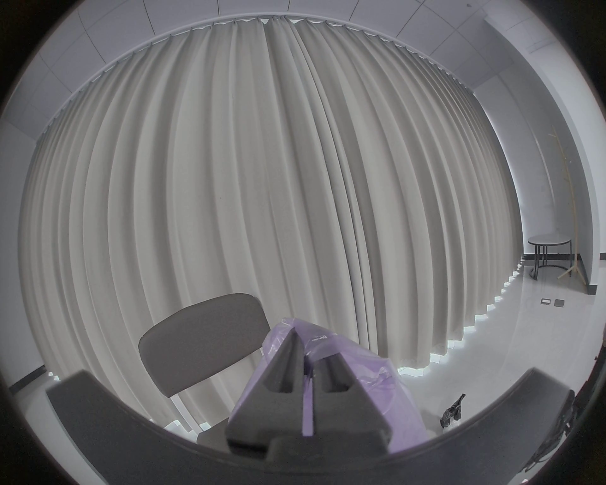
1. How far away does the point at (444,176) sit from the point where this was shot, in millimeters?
The point at (444,176) sits about 714 mm away.
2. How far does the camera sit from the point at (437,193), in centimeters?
Its depth is about 68.9 cm.
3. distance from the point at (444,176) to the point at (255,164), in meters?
Just about 1.006 m.
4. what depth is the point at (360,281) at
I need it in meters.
Somewhere near 0.586 m.
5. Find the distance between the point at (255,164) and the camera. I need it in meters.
The point at (255,164) sits about 0.579 m away.
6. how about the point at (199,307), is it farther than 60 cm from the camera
No.
